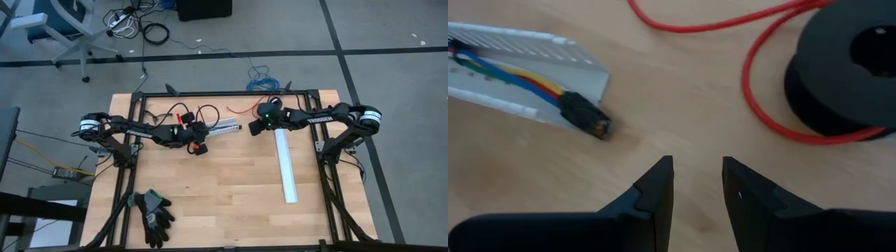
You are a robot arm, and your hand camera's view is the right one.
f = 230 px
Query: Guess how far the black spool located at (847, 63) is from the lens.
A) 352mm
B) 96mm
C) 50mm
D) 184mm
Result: B
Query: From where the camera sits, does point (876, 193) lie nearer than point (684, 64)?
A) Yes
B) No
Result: A
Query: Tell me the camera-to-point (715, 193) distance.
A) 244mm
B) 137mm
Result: B
